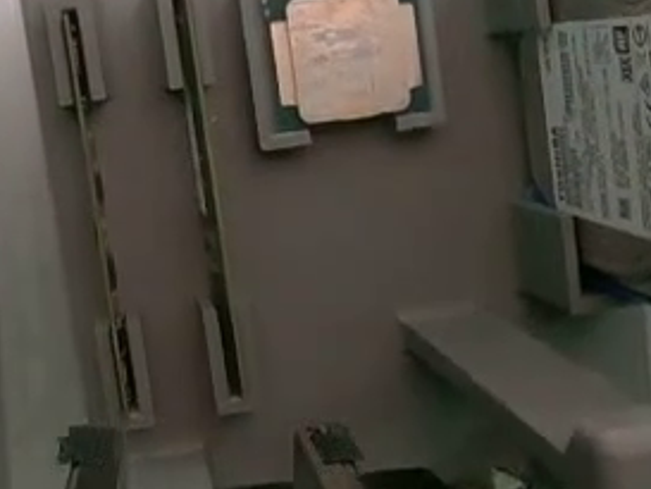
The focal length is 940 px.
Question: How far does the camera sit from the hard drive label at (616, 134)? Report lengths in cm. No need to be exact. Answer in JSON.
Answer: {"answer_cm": 28}

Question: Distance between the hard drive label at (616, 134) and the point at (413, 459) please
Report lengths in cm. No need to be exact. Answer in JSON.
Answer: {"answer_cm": 14}

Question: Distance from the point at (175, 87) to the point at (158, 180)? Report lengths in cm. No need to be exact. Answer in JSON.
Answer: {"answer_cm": 4}

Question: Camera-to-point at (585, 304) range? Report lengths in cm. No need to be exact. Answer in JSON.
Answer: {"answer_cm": 32}

